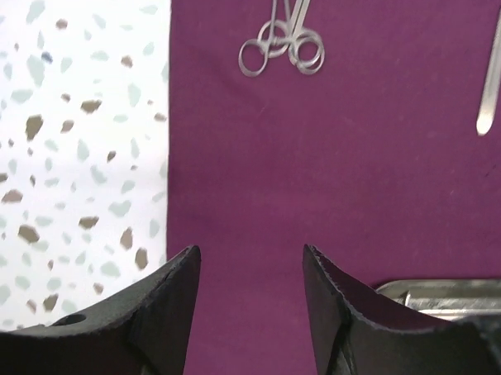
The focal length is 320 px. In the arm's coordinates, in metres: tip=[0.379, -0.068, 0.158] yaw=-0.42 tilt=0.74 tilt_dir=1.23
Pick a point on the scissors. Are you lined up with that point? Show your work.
Scissors: at (298, 35)
Where the gripper would land if lowered straight down: (270, 207)
Error right in the picture ~ 0.023 m
Error up in the picture ~ 0.146 m
Picture right, in the arm's axes = (cos(yaw), sin(yaw)) = (cos(-0.42), sin(-0.42)) = (0.913, -0.408)
Picture up, in the arm's axes = (-sin(yaw), cos(yaw)) = (0.408, 0.913)
Move = error right * picture right + error up * picture up = 0.023 * (0.913, -0.408) + 0.146 * (0.408, 0.913) = (0.081, 0.124) m
Goal = tip + move = (0.379, -0.068) + (0.081, 0.124) = (0.460, 0.056) m
Length of the move = sqrt(0.081**2 + 0.124**2) = 0.148 m
Lined up (within 0.02 m)? 0.148 >= 0.02, so no
